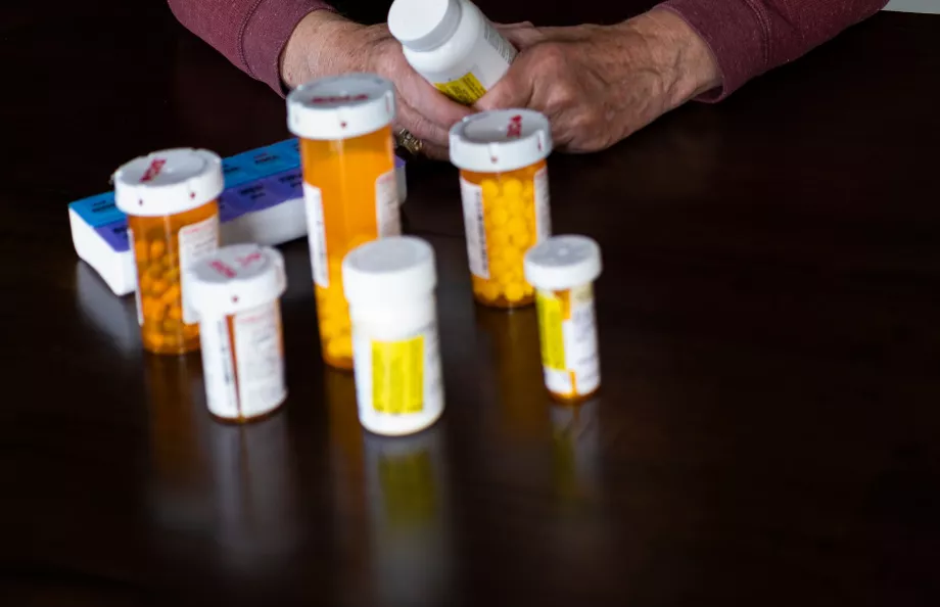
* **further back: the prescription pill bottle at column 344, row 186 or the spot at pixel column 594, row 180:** the spot at pixel column 594, row 180
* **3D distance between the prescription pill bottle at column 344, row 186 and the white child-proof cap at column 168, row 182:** 0.076 m
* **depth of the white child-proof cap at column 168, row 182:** 0.810 m
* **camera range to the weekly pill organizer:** 0.900 m
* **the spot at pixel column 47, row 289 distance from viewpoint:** 0.888 m
